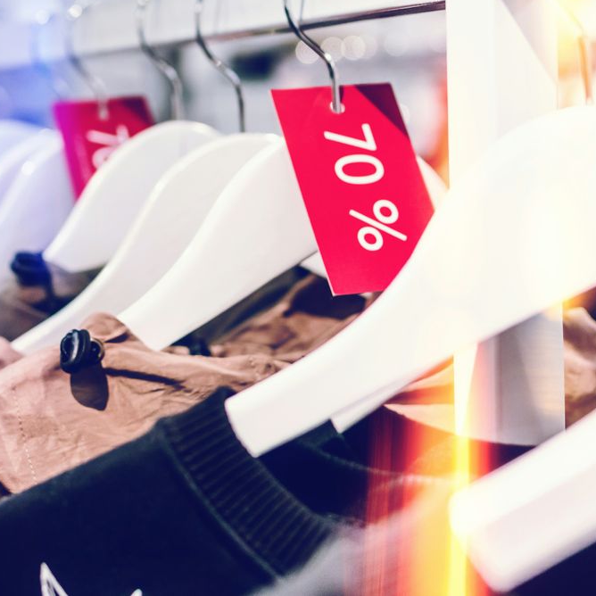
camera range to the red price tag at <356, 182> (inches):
29
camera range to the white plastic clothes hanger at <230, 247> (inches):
30
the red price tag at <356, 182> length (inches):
4
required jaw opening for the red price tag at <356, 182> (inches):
2
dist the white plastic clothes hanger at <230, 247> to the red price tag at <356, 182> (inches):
3
